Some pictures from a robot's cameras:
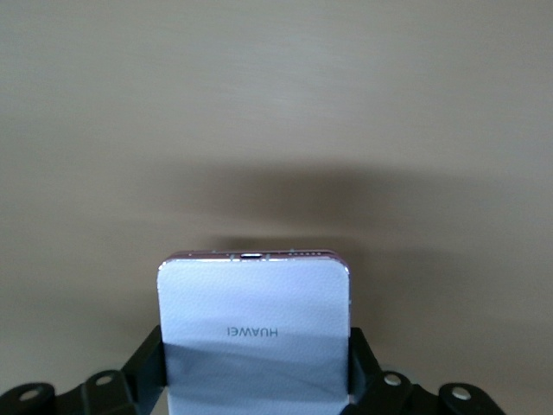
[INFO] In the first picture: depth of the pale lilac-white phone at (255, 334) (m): 0.125
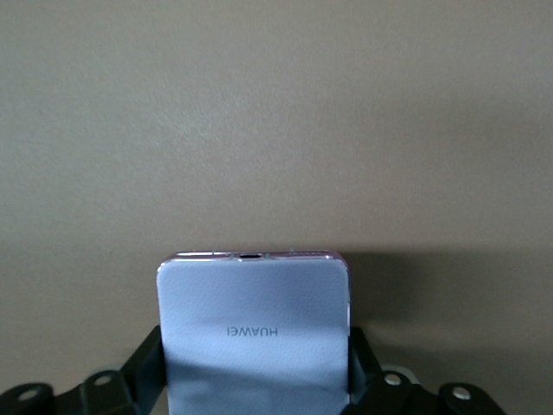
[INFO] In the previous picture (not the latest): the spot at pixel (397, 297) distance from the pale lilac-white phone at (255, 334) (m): 0.105
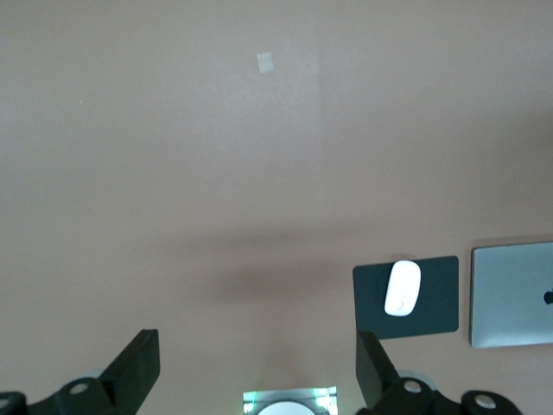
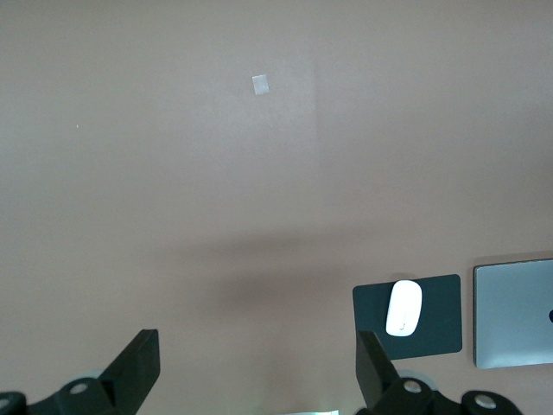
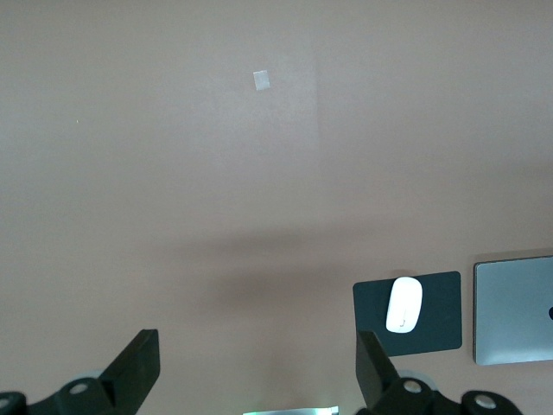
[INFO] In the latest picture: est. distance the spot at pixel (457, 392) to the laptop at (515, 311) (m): 0.202
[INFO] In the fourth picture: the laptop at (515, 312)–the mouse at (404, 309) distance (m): 0.221
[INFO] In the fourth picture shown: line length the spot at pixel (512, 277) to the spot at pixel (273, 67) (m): 0.587
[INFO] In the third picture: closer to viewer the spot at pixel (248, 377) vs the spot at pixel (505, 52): spot at pixel (505, 52)
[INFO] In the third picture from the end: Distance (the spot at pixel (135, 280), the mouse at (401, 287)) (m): 0.512
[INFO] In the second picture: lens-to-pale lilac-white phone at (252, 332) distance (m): 0.127
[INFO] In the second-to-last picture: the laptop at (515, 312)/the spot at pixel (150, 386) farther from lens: laptop at (515, 312)
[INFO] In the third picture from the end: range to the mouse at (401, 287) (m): 0.638
